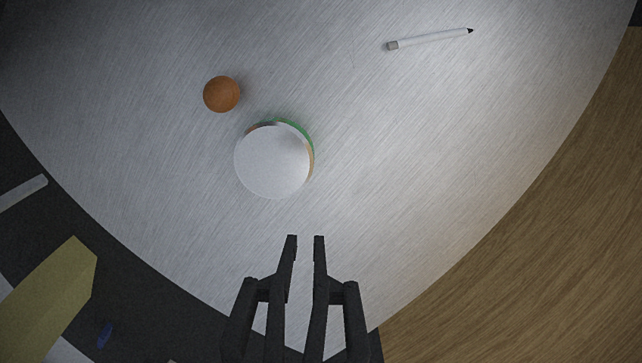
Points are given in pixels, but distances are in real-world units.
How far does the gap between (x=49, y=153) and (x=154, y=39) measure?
0.973 ft

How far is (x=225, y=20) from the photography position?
252 millimetres

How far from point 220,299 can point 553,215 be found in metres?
0.665

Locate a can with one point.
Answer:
(274, 158)

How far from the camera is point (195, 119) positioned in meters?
0.293

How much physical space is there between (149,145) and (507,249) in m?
0.692

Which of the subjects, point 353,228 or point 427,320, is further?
point 427,320

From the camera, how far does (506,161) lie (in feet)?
1.009

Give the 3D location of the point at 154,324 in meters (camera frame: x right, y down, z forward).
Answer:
(-1.405, 1.207, 1.794)

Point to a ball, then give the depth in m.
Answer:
(221,94), 0.246 m

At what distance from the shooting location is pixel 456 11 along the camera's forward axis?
0.798 ft

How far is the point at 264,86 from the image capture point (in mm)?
280

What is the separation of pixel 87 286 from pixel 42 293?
1.990 ft

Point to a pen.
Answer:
(428, 38)

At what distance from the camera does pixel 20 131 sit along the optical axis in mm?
286

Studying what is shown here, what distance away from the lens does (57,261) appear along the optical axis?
1.238 m

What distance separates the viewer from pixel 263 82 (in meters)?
0.279

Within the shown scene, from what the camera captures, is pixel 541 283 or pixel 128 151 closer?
pixel 128 151

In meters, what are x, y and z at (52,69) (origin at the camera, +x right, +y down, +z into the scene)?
(-0.418, -0.175, 0.254)
